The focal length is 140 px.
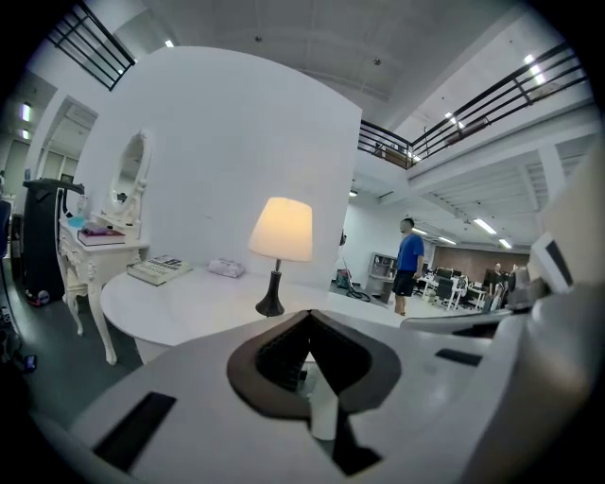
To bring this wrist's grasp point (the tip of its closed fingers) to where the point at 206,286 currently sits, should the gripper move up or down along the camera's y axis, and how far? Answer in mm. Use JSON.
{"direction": "down", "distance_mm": 126}

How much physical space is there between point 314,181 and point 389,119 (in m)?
4.908

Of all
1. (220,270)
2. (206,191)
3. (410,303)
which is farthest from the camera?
(410,303)

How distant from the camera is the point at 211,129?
27.64 inches

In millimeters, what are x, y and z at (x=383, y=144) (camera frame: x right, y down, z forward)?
(1691, -2102, 2502)

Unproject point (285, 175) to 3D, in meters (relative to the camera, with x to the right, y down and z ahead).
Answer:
(-0.111, -0.376, 0.763)

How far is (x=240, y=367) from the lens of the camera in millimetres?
43

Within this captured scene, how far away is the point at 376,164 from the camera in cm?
236.0

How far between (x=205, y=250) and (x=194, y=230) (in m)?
0.141

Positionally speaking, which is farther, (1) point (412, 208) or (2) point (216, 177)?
(1) point (412, 208)

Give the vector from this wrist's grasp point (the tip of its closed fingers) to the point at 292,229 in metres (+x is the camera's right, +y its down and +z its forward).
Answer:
(-0.041, -0.087, 0.275)

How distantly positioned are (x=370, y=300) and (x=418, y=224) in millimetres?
3497

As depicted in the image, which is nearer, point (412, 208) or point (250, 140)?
point (250, 140)

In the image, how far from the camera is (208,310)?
0.355 meters

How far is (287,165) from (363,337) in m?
0.859

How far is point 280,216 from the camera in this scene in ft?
1.253

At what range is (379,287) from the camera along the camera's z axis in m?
3.595

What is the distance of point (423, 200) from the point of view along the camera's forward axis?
9.105 ft

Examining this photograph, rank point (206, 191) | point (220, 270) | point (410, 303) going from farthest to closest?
1. point (410, 303)
2. point (206, 191)
3. point (220, 270)

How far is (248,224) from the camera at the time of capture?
76.0cm

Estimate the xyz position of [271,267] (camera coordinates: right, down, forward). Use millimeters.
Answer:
(-184, 143, 784)

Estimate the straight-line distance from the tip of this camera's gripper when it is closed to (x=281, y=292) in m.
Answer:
0.558

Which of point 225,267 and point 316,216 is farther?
point 316,216

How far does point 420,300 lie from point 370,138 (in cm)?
517.7

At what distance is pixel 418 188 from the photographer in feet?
7.239

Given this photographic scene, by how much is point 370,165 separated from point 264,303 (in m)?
2.845

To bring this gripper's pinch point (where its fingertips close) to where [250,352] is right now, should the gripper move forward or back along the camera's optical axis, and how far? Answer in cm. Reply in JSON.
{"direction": "back", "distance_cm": 5.7}
